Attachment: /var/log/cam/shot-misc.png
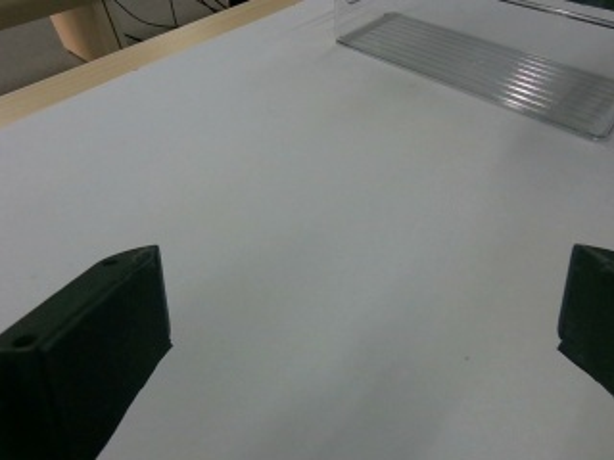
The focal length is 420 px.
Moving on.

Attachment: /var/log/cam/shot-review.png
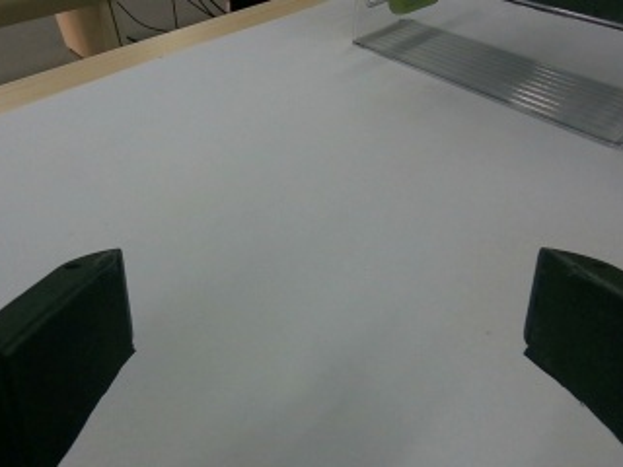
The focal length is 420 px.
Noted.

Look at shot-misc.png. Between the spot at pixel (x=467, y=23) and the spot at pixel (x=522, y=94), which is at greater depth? spot at pixel (x=467, y=23)
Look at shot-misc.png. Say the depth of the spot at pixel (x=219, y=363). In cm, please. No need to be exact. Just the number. 19
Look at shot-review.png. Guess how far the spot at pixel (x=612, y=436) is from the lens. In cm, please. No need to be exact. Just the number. 17
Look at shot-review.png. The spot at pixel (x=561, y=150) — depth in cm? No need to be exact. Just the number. 31
